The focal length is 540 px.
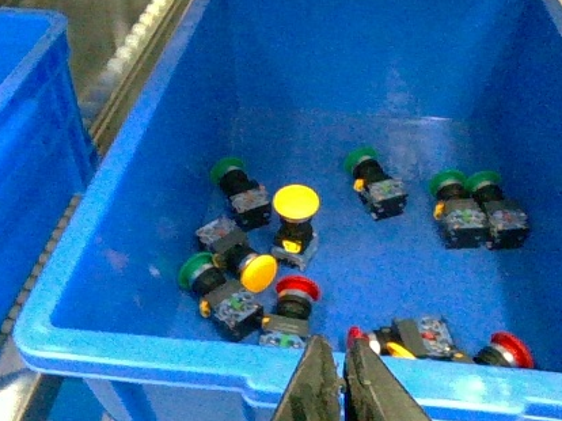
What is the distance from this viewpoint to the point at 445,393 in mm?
233

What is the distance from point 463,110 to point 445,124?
26 millimetres

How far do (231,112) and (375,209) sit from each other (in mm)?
226

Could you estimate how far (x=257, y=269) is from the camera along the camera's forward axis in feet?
1.491

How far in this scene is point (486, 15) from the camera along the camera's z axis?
0.601 metres

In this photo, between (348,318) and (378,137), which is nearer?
(348,318)

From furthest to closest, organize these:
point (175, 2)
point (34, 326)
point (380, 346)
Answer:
point (175, 2)
point (380, 346)
point (34, 326)

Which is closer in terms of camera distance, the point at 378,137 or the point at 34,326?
the point at 34,326

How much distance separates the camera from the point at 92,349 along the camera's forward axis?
25.1cm

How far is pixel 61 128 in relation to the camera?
486mm

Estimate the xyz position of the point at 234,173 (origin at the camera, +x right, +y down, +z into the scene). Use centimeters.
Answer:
(-4.8, -3.8, 55.8)

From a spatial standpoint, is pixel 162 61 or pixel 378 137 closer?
pixel 162 61

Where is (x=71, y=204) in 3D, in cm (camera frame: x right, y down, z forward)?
(-19.9, -0.6, 51.4)

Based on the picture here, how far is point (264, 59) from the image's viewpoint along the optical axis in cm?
66.6

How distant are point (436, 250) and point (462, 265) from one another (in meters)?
0.028

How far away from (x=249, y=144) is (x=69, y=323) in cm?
39.4

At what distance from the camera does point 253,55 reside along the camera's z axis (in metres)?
0.665

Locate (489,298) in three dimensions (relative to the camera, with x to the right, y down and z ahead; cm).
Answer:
(18.6, 7.8, 47.8)

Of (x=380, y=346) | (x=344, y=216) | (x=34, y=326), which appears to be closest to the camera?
(x=34, y=326)

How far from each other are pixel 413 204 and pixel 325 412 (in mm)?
509

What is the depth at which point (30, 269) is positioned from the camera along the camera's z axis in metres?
0.454

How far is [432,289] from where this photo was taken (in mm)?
486

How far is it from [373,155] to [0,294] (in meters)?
0.391
